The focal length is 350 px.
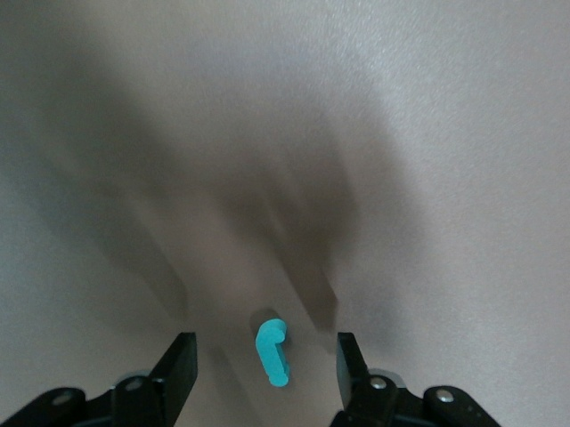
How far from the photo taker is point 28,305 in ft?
0.568

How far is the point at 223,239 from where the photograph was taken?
0.503 feet

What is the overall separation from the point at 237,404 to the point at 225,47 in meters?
0.172

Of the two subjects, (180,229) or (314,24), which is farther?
(180,229)

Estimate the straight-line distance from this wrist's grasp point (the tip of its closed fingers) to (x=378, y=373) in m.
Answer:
0.057

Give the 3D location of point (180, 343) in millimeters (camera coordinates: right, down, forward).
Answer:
(-45, 53, 144)

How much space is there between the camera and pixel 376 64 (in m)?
0.127

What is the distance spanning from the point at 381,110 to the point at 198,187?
8.1cm

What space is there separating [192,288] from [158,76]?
3.67 inches

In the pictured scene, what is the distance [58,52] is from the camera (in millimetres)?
135

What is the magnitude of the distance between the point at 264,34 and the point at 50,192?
0.381 feet

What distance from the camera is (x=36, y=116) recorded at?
143 millimetres

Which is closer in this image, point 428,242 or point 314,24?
point 314,24

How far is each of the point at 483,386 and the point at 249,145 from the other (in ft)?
0.521

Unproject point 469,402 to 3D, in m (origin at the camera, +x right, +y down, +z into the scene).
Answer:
(0.054, 0.055, 0.101)

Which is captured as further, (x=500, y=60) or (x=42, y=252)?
(x=42, y=252)

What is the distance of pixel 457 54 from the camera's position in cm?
12.4

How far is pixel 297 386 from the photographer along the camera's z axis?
175 mm

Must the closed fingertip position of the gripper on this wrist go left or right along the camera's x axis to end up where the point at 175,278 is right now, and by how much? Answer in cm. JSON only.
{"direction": "left", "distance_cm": 4.2}

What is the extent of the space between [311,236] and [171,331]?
86 millimetres

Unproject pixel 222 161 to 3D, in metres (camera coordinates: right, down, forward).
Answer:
(-0.027, -0.023, 0.143)

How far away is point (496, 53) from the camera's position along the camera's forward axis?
12.3 centimetres

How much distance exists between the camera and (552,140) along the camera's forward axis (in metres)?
0.130

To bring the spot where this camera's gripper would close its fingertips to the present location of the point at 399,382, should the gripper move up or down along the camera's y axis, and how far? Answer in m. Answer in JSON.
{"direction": "down", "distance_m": 0.019}

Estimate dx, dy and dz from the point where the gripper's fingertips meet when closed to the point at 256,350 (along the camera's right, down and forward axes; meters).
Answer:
(-0.005, 0.004, 0.006)
